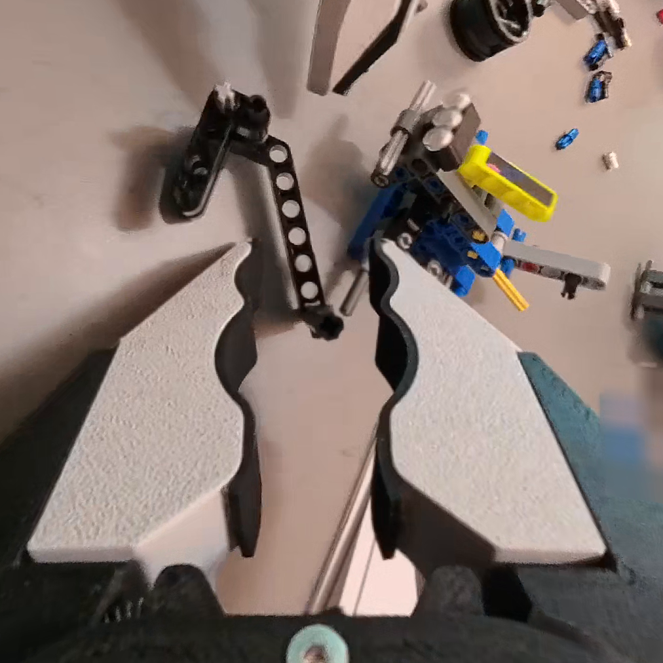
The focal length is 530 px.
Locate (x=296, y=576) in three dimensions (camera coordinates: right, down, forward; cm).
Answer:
(-1.1, 7.4, 16.7)

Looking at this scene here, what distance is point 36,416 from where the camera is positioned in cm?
8.0

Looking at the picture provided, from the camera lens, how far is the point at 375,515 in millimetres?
178

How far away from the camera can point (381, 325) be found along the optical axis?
105mm

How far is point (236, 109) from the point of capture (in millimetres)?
131

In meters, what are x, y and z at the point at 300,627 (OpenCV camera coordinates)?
(-0.003, 0.029, 0.055)

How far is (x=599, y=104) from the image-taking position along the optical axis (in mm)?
306

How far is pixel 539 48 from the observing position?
0.873 feet

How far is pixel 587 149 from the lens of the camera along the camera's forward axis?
29.3 centimetres

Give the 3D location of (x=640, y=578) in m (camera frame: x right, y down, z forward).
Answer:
(0.035, 0.028, 0.063)

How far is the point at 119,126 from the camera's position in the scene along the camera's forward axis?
0.438 ft

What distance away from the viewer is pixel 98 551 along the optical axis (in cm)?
6.4
